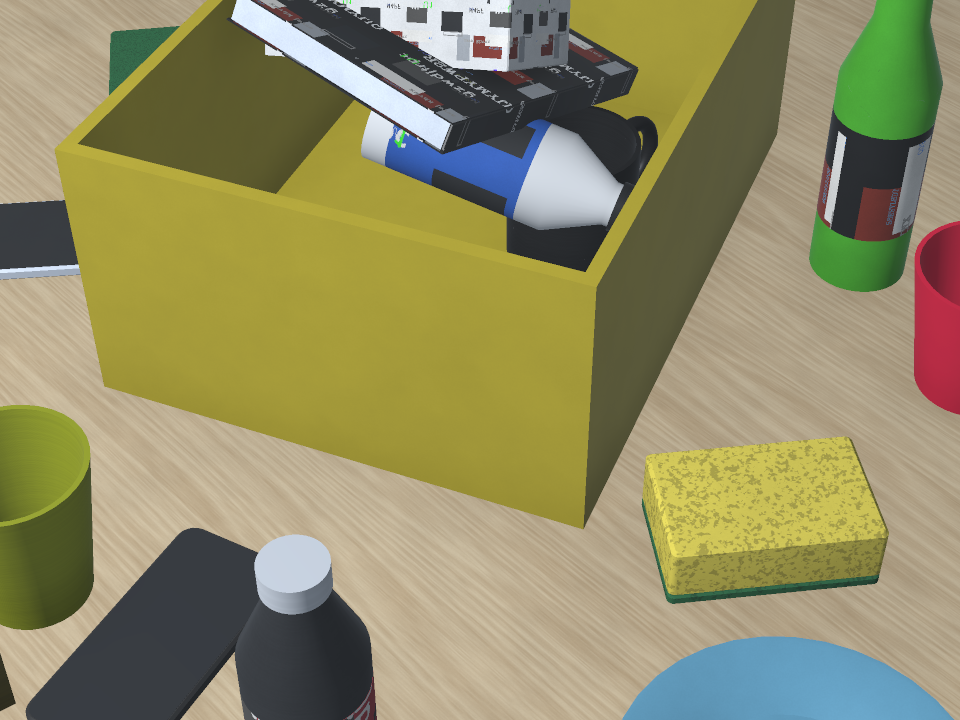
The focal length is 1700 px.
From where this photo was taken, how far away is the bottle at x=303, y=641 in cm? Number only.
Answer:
67.2
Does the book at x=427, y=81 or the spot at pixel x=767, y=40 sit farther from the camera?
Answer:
spot at pixel x=767, y=40
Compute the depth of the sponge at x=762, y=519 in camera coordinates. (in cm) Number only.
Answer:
86.8
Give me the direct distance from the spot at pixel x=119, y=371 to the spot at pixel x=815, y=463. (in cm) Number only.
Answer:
40.0
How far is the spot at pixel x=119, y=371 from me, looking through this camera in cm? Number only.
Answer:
98.7
